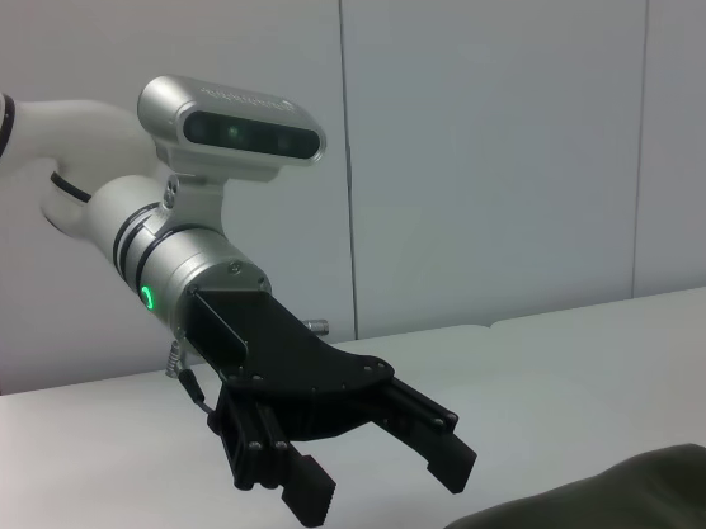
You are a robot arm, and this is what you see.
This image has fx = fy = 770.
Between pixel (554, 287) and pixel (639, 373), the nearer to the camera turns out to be pixel (639, 373).
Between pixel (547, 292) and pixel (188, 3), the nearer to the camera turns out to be pixel (188, 3).
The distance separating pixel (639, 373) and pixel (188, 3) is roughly 57.6 centimeters.
